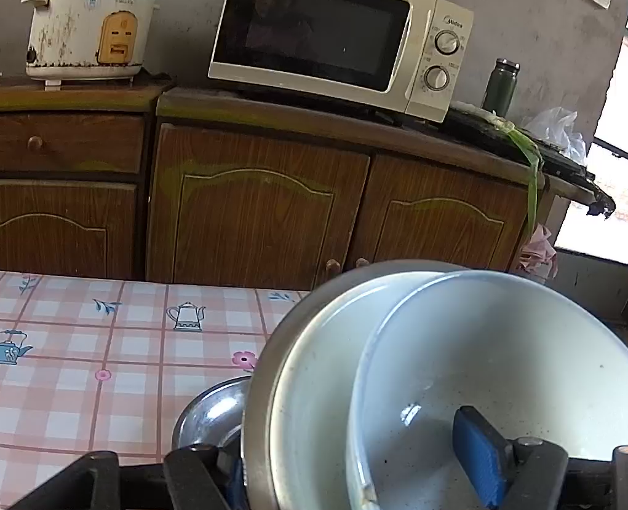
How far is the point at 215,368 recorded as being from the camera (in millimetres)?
502

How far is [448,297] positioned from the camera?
5.40 inches

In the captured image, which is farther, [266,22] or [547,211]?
[547,211]

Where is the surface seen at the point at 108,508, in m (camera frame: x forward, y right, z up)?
(0.066, -0.038, -0.042)

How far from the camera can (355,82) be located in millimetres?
804

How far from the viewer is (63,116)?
66.4 centimetres

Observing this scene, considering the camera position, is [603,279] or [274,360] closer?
[274,360]

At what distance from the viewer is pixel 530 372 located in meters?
0.15

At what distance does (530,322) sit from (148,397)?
0.40m

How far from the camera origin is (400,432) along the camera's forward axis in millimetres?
135

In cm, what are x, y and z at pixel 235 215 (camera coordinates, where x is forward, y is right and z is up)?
(79.2, -13.6, 6.9)

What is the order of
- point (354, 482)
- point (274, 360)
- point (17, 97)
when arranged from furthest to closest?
1. point (17, 97)
2. point (274, 360)
3. point (354, 482)

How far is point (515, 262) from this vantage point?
3.214 feet

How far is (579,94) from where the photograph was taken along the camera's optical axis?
1315mm

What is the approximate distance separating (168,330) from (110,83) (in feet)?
1.81

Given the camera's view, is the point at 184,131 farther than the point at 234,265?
No

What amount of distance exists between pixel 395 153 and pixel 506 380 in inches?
27.14

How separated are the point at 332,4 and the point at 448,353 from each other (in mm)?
764

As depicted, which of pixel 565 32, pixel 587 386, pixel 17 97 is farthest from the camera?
pixel 565 32

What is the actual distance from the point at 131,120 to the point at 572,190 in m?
0.90

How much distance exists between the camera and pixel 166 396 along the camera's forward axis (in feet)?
1.46

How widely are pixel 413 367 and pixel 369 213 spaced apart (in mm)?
711

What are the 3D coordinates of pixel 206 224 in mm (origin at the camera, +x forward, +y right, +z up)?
(788, -186, 55)
